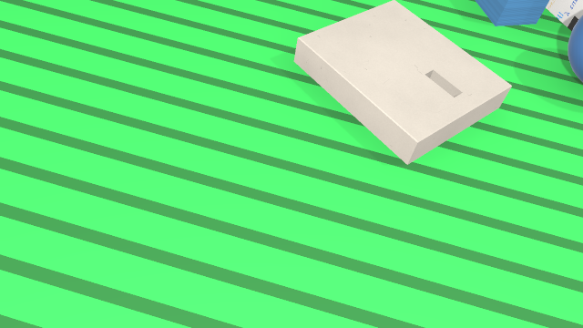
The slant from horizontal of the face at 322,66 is 89°.
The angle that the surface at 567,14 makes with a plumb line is 0°.
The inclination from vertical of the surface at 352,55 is 90°.
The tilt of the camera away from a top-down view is 40°.
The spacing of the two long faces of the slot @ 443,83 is 0.7 centimeters.
